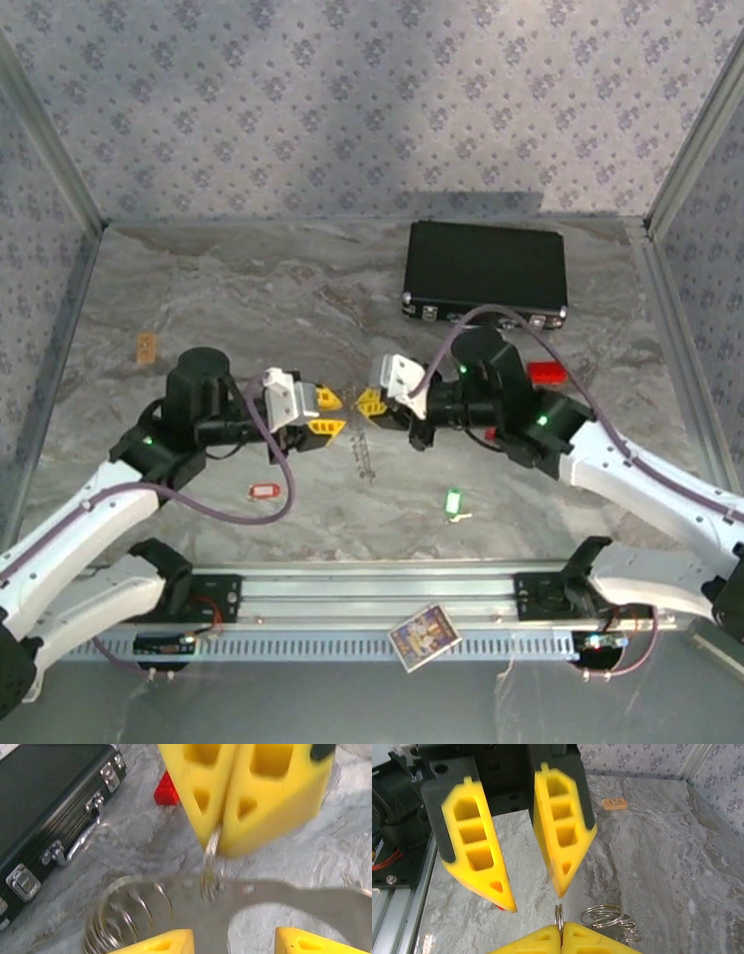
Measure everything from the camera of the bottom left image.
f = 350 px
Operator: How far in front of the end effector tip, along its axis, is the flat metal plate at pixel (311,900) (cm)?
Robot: 21.8 centimeters
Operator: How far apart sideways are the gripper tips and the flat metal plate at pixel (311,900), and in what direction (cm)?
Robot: 8.3 centimeters right
